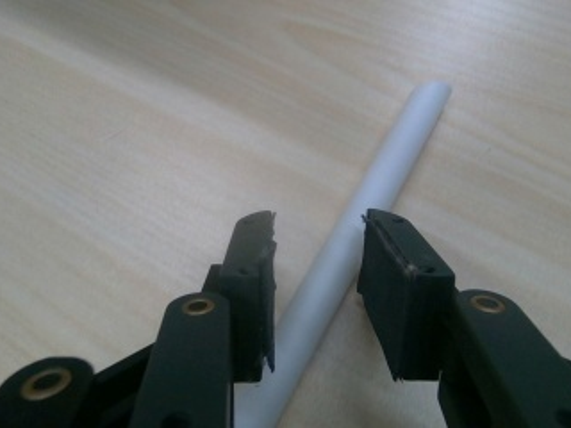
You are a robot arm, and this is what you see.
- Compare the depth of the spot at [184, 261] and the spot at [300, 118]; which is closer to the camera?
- the spot at [184, 261]
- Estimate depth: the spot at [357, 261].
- about 97 millimeters
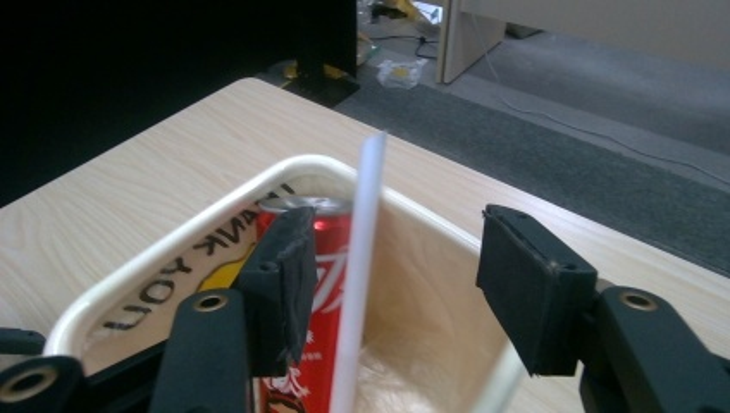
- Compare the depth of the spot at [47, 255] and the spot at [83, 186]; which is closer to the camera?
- the spot at [47, 255]
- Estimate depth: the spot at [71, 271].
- about 350 millimeters
